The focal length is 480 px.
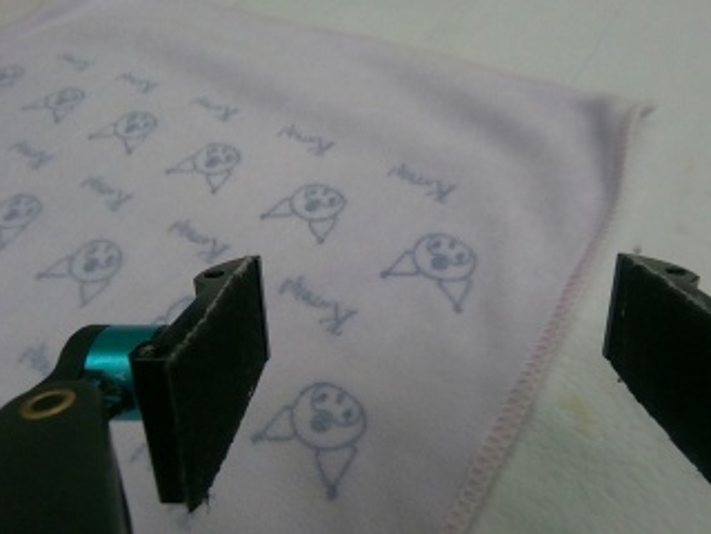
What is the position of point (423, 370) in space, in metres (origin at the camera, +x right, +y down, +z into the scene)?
(0.019, 0.029, 0.135)

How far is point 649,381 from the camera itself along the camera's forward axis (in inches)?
3.15

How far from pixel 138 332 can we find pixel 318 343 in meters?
0.07

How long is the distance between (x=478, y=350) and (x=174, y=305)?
9.8 cm

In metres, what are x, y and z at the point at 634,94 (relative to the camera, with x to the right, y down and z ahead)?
(0.117, -0.072, 0.195)

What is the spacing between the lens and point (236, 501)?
0.12m

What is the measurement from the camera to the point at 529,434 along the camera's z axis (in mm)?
120

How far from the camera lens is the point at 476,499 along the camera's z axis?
11.3 centimetres

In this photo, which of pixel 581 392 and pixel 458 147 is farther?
pixel 458 147

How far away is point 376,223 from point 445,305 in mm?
42

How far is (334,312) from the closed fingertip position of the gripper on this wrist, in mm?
46

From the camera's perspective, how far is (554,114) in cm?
19.3

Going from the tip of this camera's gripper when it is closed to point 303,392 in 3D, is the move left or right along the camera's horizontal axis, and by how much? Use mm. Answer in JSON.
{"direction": "left", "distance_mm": 30}

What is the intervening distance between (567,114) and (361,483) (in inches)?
6.35

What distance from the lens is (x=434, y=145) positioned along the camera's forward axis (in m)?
0.19

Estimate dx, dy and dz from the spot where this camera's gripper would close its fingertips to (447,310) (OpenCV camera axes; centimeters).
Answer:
(1.2, 0.7, 3.4)

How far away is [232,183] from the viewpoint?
0.641ft

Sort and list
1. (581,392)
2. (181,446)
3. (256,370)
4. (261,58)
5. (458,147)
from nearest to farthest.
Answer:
(181,446)
(256,370)
(581,392)
(458,147)
(261,58)

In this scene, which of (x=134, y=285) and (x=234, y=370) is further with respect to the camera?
(x=134, y=285)

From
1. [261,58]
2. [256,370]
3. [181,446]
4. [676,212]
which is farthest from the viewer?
[261,58]

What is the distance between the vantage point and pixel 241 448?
130 mm

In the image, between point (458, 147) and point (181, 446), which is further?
point (458, 147)

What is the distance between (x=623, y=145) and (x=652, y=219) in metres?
0.04

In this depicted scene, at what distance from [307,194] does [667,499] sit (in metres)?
0.14

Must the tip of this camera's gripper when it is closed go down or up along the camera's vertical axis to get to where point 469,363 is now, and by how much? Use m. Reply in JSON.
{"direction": "down", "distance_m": 0.021}

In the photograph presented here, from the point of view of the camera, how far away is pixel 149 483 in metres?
0.12

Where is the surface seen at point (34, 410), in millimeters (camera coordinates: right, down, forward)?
(-41, 18, 64)
